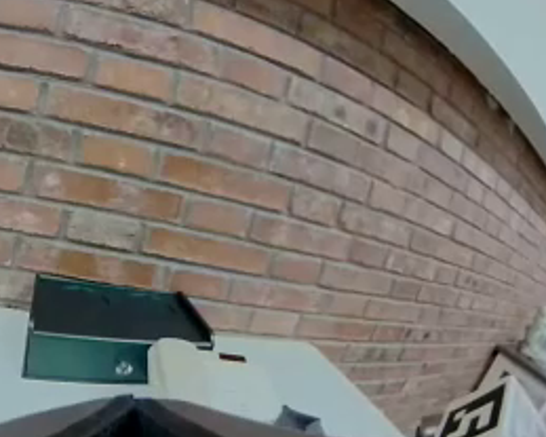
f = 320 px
In this picture, how far from the camera is the phone located at 220,372? Answer: 356mm
Report the depth value at pixel 342,98. Answer: 601mm
Tell me the distance between pixel 268,77 and the phone located at 220,372. Answer: 444mm
